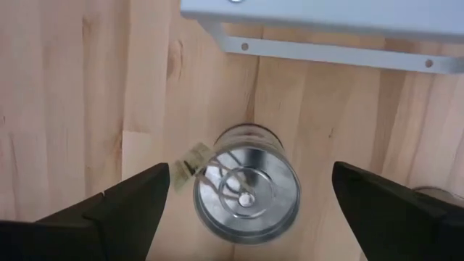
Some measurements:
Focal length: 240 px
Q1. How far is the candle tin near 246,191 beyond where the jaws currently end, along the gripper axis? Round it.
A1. 0.05 m forward.

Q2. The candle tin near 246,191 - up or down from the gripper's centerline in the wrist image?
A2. Nudge it down.

